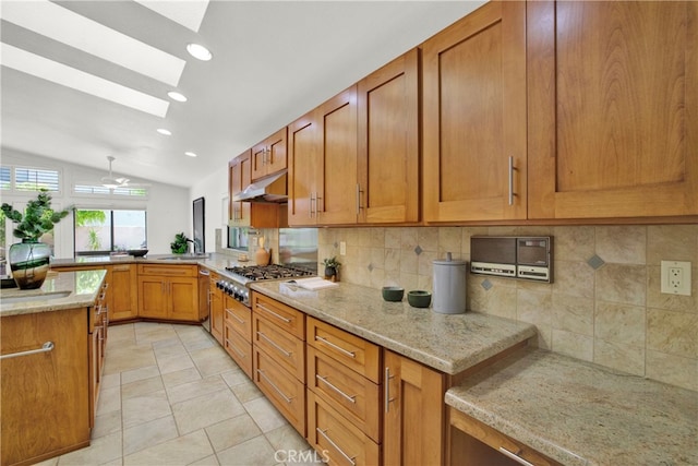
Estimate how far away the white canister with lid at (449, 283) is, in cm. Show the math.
Edge pixels: (450, 251), (448, 314)
Physical span ≈ 31.7 cm
Span in the image = √((450 - 448)² + (314 - 251)²) = 63 px
Focal length ≈ 290 px
Distance from the camera = focal length · physical span / span in the image = 290 · 31.7 / 63 = 145.9 cm
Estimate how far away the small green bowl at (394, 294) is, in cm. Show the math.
Edge pixels: (381, 294), (404, 294)
Physical span ≈ 13.3 cm
Span in the image = 404 - 381 = 23 px
Distance from the camera = focal length · physical span / span in the image = 290 · 13.3 / 23 = 167.7 cm
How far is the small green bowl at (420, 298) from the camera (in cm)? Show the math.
Edge pixels: (407, 299), (431, 299)
Physical span ≈ 13.3 cm
Span in the image = 431 - 407 = 24 px
Distance from the camera = focal length · physical span / span in the image = 290 · 13.3 / 24 = 160.7 cm
